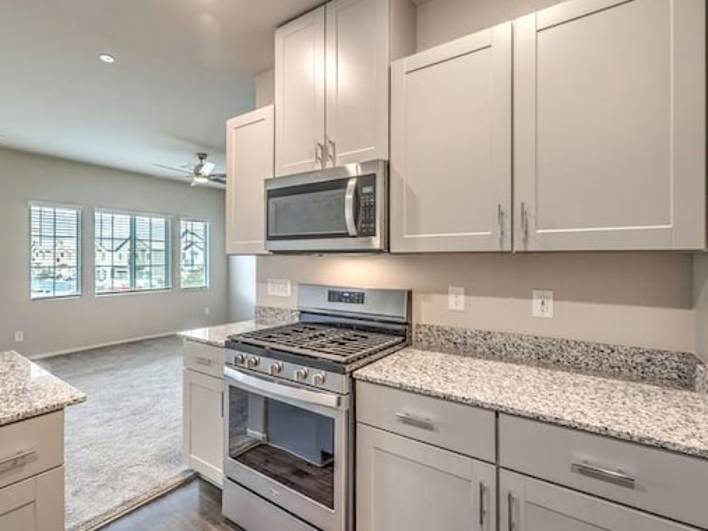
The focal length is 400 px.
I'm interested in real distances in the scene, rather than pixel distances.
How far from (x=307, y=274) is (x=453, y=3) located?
1.67 meters

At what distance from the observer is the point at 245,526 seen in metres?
1.94

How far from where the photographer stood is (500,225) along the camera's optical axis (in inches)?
63.5

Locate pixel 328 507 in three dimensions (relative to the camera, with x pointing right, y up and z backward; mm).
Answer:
(-109, -1015, -1649)

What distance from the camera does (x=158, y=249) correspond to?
6.60 m

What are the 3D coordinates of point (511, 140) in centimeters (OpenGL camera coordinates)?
(61, 48, -159)

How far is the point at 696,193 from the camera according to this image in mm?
1306

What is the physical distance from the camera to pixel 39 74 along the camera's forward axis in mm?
2790

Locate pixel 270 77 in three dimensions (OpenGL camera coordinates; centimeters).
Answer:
(-60, 133, -280)

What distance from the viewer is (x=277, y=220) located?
215cm

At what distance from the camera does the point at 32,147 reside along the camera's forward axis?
183 inches

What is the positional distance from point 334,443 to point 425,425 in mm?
409

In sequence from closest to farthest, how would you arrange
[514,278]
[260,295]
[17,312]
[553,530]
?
[553,530] → [514,278] → [260,295] → [17,312]

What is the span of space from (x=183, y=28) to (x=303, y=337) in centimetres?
191

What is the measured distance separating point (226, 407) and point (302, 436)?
475mm

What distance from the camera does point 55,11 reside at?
208 centimetres

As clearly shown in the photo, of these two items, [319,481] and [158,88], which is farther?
[158,88]

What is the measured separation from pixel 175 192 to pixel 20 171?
7.39 ft

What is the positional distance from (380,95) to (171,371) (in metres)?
4.12

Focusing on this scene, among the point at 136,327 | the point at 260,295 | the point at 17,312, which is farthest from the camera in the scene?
the point at 136,327

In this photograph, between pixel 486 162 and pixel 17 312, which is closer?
pixel 486 162

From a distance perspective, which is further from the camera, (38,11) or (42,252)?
(42,252)

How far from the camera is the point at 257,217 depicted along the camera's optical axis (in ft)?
7.76
